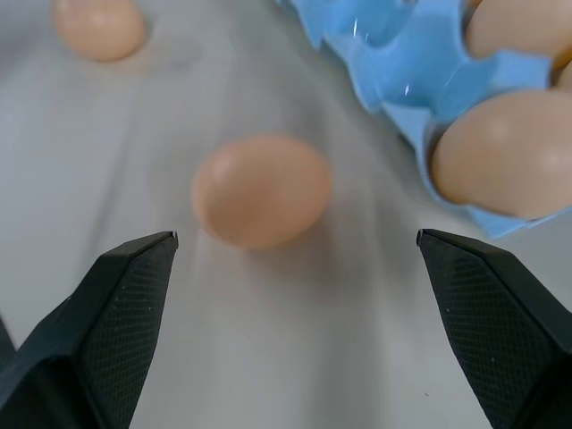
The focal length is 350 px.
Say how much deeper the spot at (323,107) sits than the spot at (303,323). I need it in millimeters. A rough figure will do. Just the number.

52

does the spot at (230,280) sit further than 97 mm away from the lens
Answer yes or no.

Yes.

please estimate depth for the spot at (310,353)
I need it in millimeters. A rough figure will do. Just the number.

116

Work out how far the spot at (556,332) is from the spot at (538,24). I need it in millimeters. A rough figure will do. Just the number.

123

